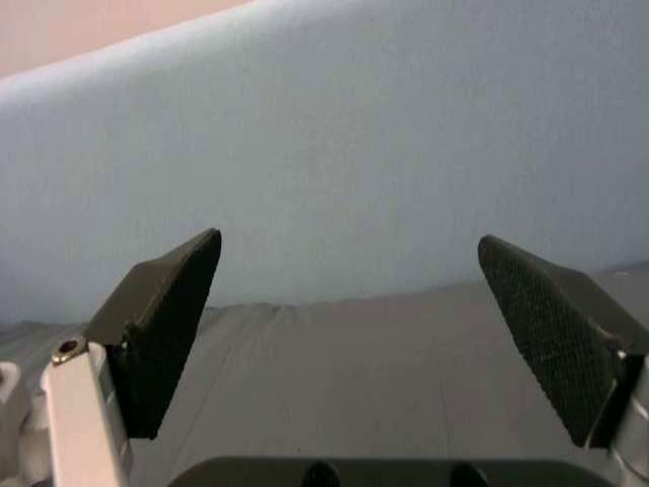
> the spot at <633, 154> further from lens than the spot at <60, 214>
no
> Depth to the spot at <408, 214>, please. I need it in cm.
about 49.8 cm
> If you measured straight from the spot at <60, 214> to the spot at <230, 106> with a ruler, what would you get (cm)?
about 37.3 cm
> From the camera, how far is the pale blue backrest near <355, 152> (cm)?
about 47.7 cm
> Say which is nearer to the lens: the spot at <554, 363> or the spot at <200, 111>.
the spot at <554, 363>
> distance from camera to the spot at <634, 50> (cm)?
about 39.3 cm
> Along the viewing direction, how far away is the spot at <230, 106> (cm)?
about 48.1 cm
